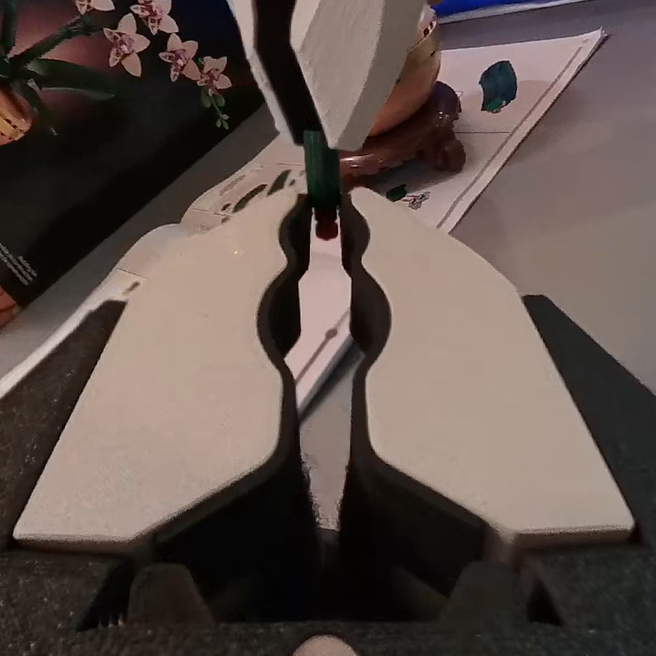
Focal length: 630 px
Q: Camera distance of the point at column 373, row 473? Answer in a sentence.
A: The point at column 373, row 473 sits 74 millimeters from the camera.
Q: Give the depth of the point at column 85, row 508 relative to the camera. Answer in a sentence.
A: From where the picture was taken, the point at column 85, row 508 is about 70 millimeters away.
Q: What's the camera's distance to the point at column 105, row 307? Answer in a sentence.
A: In camera coordinates, the point at column 105, row 307 has a depth of 95 millimeters.
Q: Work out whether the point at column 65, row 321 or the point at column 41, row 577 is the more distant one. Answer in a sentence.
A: Of the point at column 65, row 321 and the point at column 41, row 577, the one sitting further away is the point at column 65, row 321.
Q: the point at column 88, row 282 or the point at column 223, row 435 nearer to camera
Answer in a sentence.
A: Looking at the point at column 88, row 282 and the point at column 223, row 435, the camera sits closer to the point at column 223, row 435.
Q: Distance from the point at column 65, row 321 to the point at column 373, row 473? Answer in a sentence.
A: Going straight from the point at column 373, row 473 to the point at column 65, row 321 covers 305 millimeters.
